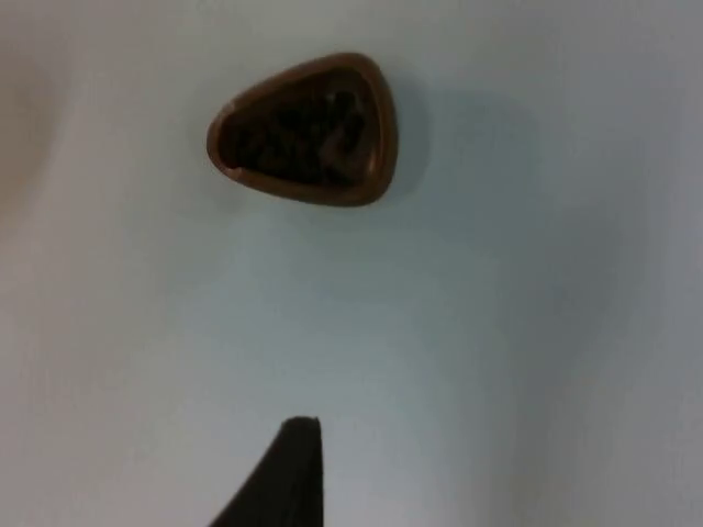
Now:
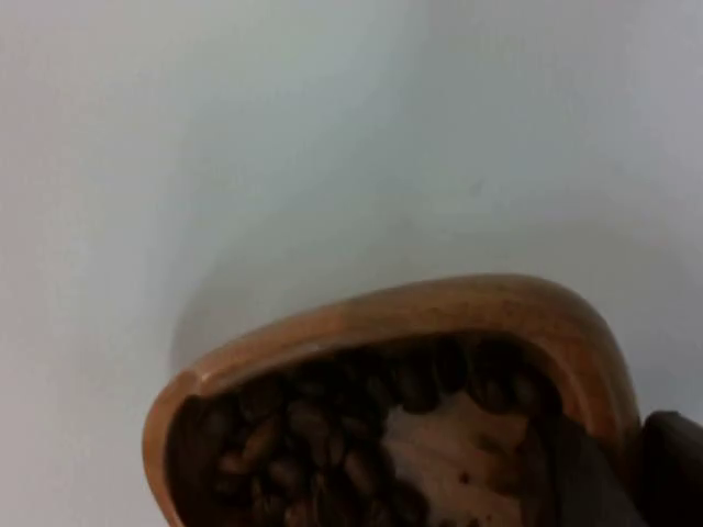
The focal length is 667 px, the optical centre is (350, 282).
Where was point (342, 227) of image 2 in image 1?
[311, 18]
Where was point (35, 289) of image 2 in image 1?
[169, 42]
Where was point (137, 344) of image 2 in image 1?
[213, 70]
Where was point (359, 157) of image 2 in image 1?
out of view
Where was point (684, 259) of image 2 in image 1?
[471, 38]
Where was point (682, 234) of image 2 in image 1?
[470, 26]
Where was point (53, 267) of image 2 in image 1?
[178, 32]
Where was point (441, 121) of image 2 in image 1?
out of view
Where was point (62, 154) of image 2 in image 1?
out of view
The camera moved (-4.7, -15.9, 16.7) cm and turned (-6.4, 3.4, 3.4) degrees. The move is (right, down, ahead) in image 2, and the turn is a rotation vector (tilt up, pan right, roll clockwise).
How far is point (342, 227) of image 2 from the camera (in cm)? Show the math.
Same point in image 1: (311, 18)
Lens distortion: small
Corrected for the turn = (311, 18) rotated by (6.4, -3.4, -3.4) degrees = (249, -70)
Parallax in y = -70 - 227 = -297 px
Pixels from centre = -70 - 282 = -352 px
Depth = (focal length * move down - pixels from centre * move ahead) / parallax = (667 * (-15.9) - (-352) * 16.7) / (-297) = (-10605.3 - (-5878.4)) / (-297) = -4726.9 / (-297) = 15.9 cm
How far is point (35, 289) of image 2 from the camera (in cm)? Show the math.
Same point in image 1: (169, 42)
Lens distortion: small
Corrected for the turn = (169, 42) rotated by (6.4, -3.4, -3.4) degrees = (99, -38)
Parallax in y = -38 - 289 = -327 px
Pixels from centre = -38 - 282 = -320 px
Depth = (focal length * move down - pixels from centre * move ahead) / parallax = (667 * (-15.9) - (-320) * 16.7) / (-327) = (-10605.3 - (-5344)) / (-327) = -5261.3 / (-327) = 16.1 cm
